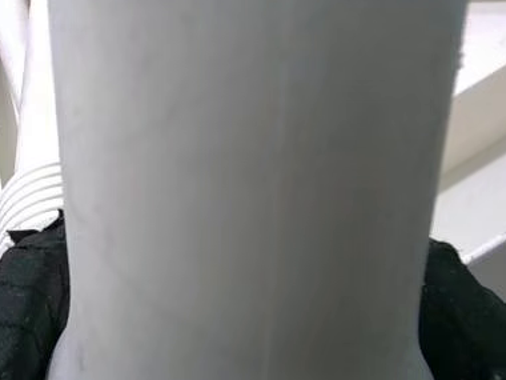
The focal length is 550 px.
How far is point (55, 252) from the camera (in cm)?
8.4
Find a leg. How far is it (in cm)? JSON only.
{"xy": [253, 127], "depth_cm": 5.6}
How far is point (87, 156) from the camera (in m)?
0.06
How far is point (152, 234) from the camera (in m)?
0.06
